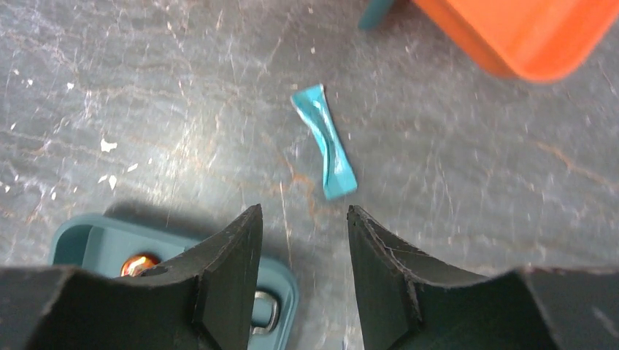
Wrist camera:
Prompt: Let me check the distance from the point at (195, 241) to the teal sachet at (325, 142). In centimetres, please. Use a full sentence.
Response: In the real scene, the point at (195, 241) and the teal sachet at (325, 142) are separated by 11.3 cm, point to point.

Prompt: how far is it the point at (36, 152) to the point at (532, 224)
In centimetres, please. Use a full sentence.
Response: distance from the point at (36, 152) to the point at (532, 224) is roughly 35.2 cm

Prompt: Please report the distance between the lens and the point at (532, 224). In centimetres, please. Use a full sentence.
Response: As far as I can tell, the point at (532, 224) is 22.5 cm from the camera.

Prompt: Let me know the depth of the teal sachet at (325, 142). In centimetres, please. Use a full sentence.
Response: The teal sachet at (325, 142) has a depth from the camera of 20.9 cm.

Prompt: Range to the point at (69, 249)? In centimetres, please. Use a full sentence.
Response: The image puts the point at (69, 249) at a depth of 20.2 cm.

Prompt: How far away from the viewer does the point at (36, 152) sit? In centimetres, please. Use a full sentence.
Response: Looking through the camera, the point at (36, 152) is about 21.4 cm away.

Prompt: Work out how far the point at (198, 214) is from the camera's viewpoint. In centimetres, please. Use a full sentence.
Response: Along the camera's viewing axis, the point at (198, 214) is 22.0 cm out.

